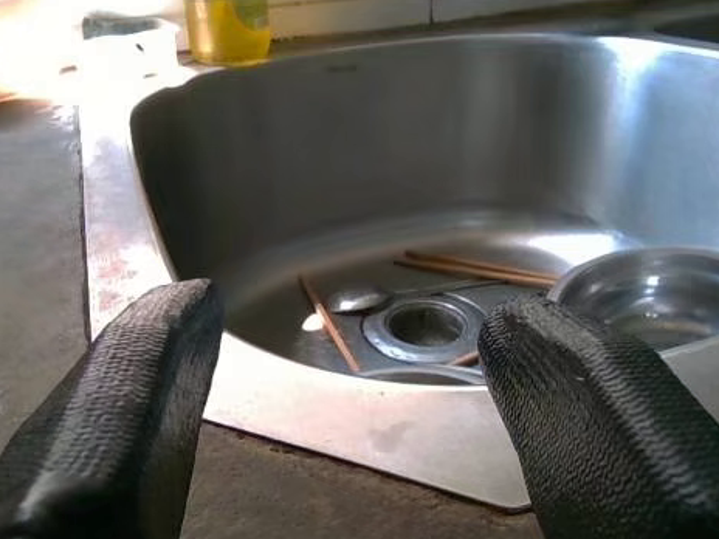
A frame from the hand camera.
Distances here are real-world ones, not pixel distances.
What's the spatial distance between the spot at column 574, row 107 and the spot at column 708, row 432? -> Approximately 55.8 cm.
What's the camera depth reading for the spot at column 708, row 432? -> 6.6 cm.
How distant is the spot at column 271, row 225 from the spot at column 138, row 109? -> They're about 17.8 cm apart.
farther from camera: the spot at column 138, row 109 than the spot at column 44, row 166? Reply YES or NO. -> YES.
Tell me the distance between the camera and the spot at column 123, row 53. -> Maybe 46.6 cm.
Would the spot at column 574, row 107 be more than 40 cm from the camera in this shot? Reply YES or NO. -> YES.
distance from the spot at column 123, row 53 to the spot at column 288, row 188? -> approx 18.0 cm
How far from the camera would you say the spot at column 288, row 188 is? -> Somewhere near 56.8 cm.
